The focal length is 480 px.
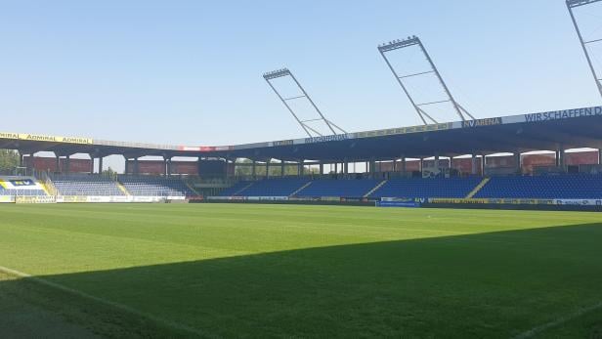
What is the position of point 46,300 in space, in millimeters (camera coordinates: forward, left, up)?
(6684, 3548, -1825)

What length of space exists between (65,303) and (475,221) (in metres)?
22.9

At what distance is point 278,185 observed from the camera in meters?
72.2

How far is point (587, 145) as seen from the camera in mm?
52688

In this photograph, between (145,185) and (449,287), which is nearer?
(449,287)

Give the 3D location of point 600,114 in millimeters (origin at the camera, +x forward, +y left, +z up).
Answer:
(36531, -22817, 4169)

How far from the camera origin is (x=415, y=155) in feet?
221

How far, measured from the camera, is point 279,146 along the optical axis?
210ft

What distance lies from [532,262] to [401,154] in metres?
56.3

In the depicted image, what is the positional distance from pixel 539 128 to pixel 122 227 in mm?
37899

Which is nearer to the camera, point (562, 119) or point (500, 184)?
point (562, 119)

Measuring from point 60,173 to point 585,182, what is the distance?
66.8m

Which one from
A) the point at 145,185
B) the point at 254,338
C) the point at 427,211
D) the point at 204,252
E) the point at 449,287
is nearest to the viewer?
the point at 254,338

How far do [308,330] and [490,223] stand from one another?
2091cm

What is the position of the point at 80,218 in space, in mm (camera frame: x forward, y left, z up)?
(25500, 11718, -2598)

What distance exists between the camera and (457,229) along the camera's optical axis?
2038cm

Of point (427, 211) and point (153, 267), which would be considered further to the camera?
point (427, 211)

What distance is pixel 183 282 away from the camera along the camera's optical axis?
7934 millimetres

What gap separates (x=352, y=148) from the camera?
205 feet

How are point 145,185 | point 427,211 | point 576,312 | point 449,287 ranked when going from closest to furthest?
1. point 576,312
2. point 449,287
3. point 427,211
4. point 145,185

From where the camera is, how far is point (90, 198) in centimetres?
6625

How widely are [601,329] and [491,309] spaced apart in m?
1.25

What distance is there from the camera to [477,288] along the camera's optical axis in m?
7.66
